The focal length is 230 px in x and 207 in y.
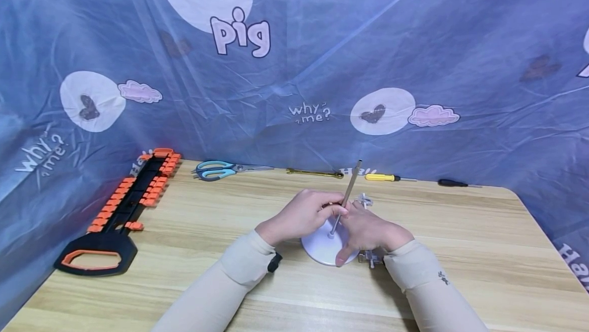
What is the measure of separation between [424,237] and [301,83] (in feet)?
1.453

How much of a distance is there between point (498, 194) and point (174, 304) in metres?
0.747

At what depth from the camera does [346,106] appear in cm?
46.9

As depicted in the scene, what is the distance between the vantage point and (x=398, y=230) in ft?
1.301

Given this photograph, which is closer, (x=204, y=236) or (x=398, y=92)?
(x=398, y=92)

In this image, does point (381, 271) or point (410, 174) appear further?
point (410, 174)

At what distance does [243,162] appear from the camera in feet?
2.138

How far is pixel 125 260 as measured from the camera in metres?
0.441

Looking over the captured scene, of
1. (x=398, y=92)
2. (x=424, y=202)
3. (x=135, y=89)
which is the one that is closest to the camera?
(x=398, y=92)

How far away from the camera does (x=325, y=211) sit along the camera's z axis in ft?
1.288

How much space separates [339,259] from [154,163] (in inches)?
20.46

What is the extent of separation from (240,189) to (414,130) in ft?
1.449

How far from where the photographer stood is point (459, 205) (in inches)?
22.43

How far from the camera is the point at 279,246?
1.620 ft

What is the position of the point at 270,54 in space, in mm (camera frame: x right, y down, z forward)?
(-41, -215, 406)

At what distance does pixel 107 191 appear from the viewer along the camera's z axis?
0.524 m

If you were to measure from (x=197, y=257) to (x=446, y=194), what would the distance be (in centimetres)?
60.9

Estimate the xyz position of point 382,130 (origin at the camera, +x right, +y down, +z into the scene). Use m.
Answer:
(0.197, -0.088, 0.522)

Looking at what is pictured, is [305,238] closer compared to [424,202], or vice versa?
[305,238]

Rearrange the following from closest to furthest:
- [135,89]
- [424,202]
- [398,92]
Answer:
1. [398,92]
2. [135,89]
3. [424,202]

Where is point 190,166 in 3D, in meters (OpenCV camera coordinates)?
(-0.291, 0.001, 0.652)

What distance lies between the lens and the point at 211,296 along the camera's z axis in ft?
1.052

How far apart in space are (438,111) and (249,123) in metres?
0.395
